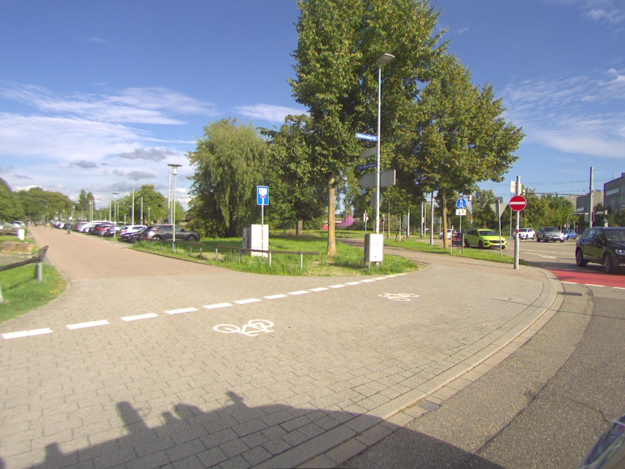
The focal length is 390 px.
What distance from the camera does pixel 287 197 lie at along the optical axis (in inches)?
1286

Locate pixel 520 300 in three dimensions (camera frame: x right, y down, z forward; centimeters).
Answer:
(436, 133, 813)

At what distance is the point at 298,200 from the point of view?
32.8 metres

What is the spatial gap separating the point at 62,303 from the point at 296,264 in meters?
7.02

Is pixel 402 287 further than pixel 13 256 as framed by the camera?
No

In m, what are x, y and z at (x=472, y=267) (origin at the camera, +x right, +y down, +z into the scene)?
(6.10, 1.22, 14.79)

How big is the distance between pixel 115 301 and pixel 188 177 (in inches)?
1483

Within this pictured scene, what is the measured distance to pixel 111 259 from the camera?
1787 cm

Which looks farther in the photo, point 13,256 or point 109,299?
point 13,256

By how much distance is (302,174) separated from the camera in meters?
14.9

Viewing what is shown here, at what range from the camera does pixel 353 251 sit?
64.4ft

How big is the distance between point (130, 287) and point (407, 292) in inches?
252

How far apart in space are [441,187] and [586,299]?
15.1m

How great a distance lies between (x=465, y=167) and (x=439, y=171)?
1.38 meters

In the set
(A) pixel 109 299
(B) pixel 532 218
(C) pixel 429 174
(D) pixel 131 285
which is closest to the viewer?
(A) pixel 109 299

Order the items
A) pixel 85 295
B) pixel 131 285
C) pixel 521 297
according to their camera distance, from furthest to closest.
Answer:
pixel 131 285, pixel 521 297, pixel 85 295

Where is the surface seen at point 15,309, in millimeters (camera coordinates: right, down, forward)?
(-4917, 1195, 6438)

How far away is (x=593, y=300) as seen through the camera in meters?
8.41

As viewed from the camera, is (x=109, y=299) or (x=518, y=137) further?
(x=518, y=137)

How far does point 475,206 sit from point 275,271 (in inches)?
2729

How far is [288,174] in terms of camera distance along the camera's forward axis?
1515cm

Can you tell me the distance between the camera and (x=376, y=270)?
1257 centimetres

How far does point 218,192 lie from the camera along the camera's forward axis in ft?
118
